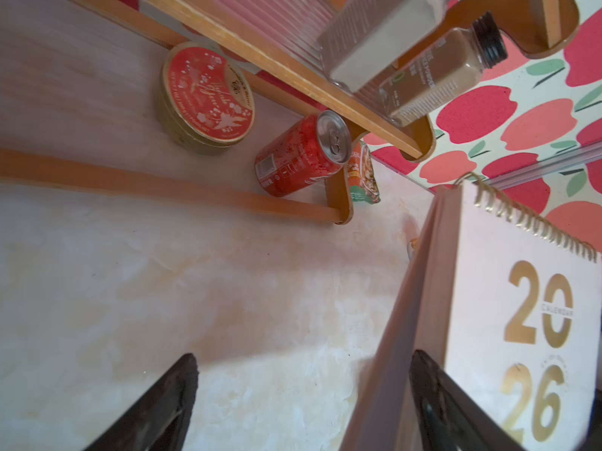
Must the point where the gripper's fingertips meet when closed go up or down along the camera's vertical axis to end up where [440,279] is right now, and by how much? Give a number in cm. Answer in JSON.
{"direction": "up", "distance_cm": 2.8}

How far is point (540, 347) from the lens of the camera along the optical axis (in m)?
0.128

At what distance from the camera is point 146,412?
0.067 meters

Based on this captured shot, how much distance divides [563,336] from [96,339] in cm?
30.1

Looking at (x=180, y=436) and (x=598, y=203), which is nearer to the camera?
(x=180, y=436)

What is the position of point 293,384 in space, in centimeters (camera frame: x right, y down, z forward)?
(-0.9, 17.0, 29.2)

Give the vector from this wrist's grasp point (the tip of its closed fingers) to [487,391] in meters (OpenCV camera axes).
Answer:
(0.079, 0.017, 0.012)

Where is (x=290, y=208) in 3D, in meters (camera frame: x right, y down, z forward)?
(-0.014, -0.021, 0.323)

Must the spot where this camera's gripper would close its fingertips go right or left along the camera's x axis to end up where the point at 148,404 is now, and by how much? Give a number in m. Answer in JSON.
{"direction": "left", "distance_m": 0.042}

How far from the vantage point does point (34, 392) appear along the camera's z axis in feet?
0.539

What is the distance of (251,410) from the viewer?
25.3 centimetres

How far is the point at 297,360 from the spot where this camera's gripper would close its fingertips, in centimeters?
23.2

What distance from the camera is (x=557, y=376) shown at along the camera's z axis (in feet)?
0.447

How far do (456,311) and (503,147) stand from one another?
0.757m

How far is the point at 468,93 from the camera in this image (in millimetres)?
479

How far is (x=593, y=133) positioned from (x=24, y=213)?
103.8 centimetres

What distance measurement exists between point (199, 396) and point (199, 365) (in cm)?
2.3

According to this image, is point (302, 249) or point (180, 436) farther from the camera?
point (302, 249)

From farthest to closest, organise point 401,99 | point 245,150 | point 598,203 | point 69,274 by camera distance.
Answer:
1. point 598,203
2. point 245,150
3. point 401,99
4. point 69,274

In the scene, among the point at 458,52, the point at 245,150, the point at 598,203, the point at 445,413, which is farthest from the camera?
the point at 598,203

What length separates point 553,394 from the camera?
13.5 centimetres

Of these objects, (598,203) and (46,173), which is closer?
(46,173)

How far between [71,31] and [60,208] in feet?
0.517

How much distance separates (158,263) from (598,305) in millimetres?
324

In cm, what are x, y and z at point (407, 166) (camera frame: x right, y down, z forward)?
(29.3, -15.4, 69.7)

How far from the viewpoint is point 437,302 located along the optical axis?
0.334 feet

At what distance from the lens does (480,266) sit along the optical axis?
0.106 meters
